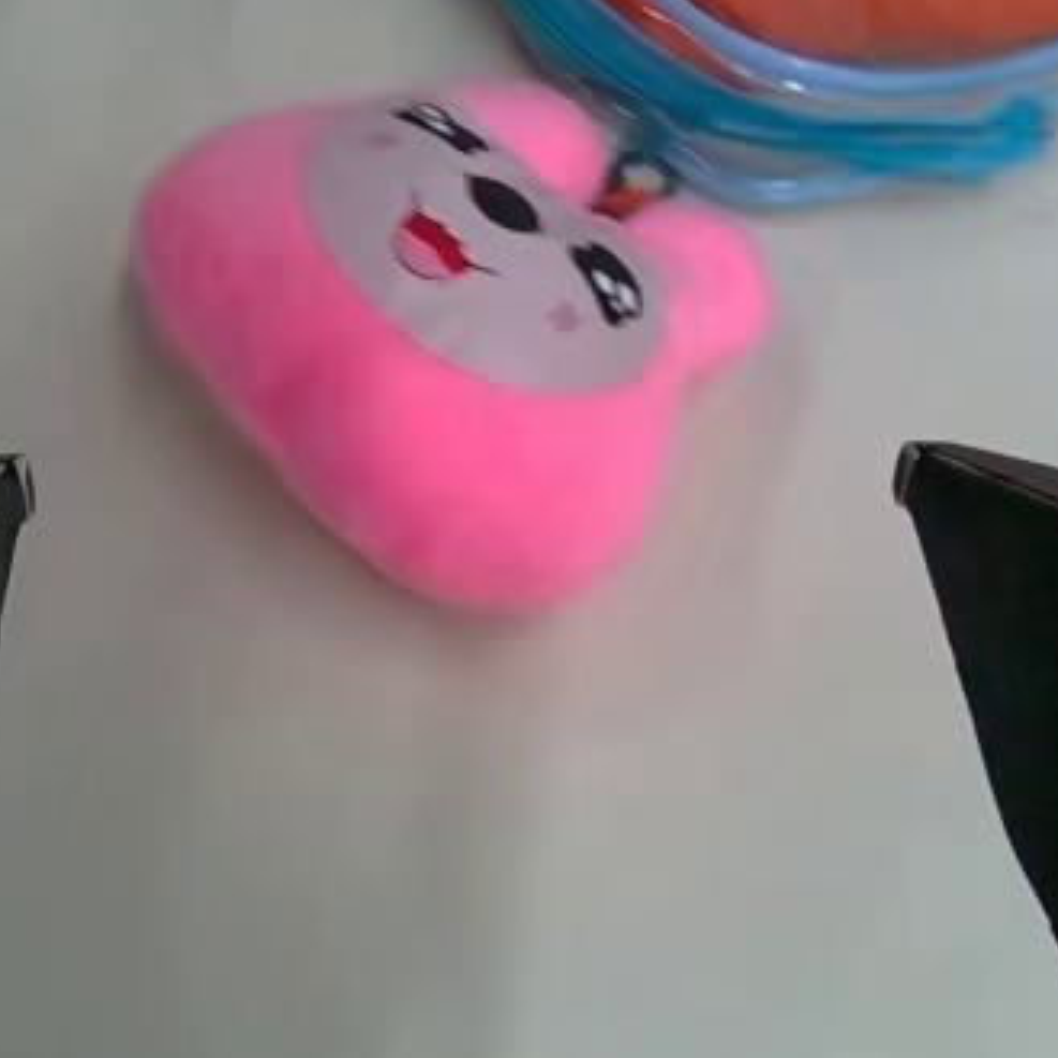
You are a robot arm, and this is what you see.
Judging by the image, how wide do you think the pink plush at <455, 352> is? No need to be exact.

Approximately 84 millimetres.

